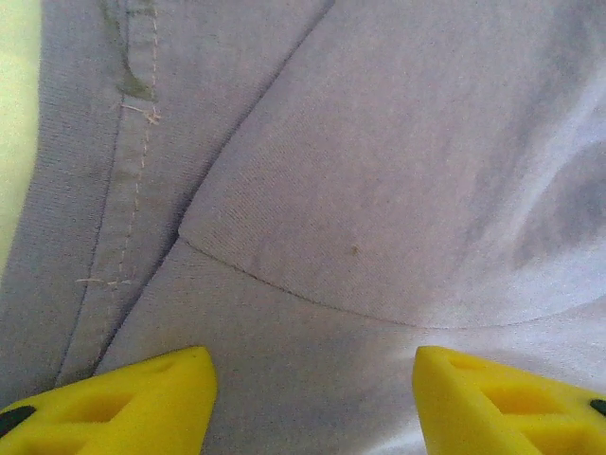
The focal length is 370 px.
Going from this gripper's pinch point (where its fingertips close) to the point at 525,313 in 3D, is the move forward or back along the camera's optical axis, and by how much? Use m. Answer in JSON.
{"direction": "forward", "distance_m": 0.034}

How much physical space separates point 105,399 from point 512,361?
0.13 metres

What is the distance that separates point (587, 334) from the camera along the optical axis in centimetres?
14.1

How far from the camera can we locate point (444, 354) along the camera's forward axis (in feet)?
0.28

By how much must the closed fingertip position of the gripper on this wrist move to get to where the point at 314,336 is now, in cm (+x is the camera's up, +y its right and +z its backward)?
(0.6, 0.1, -0.5)

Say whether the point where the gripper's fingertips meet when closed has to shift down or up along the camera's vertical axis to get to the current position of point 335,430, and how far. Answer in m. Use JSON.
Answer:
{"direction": "down", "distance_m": 0.023}

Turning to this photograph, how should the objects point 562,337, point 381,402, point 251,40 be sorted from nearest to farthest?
point 251,40 < point 381,402 < point 562,337

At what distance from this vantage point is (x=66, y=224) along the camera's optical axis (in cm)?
7.6

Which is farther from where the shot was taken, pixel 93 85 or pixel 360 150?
pixel 360 150

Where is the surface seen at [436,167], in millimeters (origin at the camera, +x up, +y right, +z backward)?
(17, 39, -108)

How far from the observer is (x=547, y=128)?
4.66 inches

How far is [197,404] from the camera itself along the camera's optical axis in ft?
0.28

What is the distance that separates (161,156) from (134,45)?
0.078ft

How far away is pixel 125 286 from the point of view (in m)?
0.08

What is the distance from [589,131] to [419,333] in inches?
3.70

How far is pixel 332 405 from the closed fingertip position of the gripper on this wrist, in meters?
0.02

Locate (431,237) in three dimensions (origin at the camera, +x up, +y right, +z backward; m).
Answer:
(-0.003, 0.037, -0.108)

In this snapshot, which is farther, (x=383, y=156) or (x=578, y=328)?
(x=578, y=328)

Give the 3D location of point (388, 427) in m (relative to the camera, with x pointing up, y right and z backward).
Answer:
(-0.060, 0.026, -0.111)

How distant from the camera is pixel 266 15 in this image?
0.09m

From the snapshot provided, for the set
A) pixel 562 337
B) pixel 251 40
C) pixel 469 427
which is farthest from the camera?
pixel 562 337

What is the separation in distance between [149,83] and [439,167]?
0.262 feet

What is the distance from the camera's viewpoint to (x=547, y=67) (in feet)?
0.39

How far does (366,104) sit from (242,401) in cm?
8.3

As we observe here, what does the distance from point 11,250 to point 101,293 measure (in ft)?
0.06

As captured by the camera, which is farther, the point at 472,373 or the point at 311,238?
the point at 311,238

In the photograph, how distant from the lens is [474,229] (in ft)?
0.37
